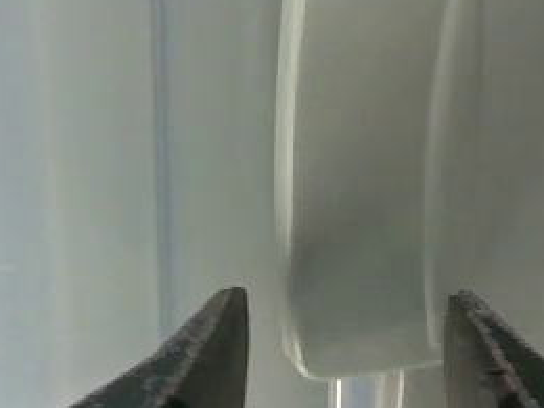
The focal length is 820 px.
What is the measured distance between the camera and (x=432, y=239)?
0.158 m

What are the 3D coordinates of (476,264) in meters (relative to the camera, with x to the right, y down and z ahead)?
(0.043, 0.013, 0.169)

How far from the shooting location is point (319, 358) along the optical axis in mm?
156

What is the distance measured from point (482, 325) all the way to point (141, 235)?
7.3cm

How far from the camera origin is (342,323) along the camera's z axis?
15.5 cm

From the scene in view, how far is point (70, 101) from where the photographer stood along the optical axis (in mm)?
152

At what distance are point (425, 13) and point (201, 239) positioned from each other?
0.208 ft

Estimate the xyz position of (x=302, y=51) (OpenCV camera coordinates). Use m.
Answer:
(0.006, -0.027, 0.143)

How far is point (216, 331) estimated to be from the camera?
0.125 m

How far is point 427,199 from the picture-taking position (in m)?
0.156

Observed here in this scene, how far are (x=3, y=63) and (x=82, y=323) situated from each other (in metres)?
0.050

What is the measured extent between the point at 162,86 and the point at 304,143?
0.032m

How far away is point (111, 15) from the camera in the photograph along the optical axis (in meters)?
0.151

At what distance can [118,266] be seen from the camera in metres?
0.163

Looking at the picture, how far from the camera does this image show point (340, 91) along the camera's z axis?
14.6 centimetres

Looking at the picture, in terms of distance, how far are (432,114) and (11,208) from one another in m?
0.078

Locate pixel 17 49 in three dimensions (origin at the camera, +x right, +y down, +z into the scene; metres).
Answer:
(-0.043, -0.026, 0.145)

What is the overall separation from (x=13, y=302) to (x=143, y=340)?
2.7 centimetres
